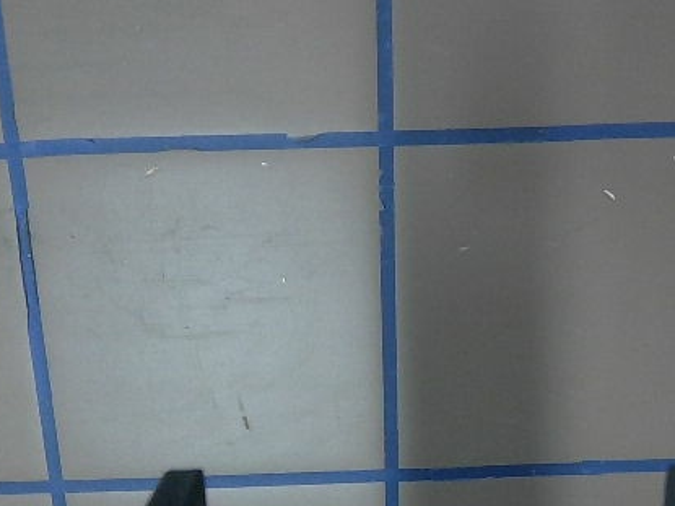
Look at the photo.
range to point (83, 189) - 20.2 in
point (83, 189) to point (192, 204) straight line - 2.8 in
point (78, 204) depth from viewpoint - 20.2 in
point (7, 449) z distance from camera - 21.6 in
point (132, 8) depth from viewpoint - 19.3 in
